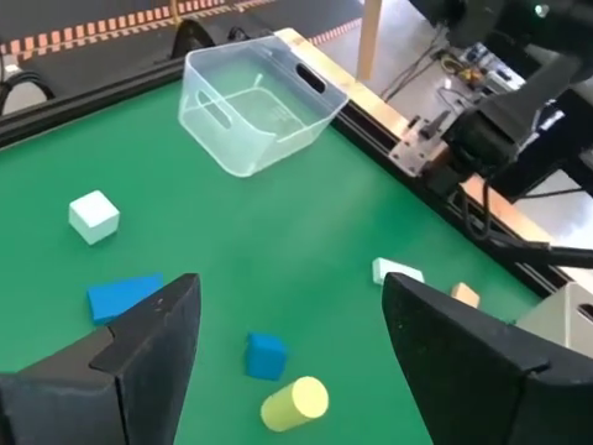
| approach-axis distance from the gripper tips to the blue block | 7.5 inches |
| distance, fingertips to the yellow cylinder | 8.2 inches |
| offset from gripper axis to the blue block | left by 0.0 inches, down by 6.6 inches |
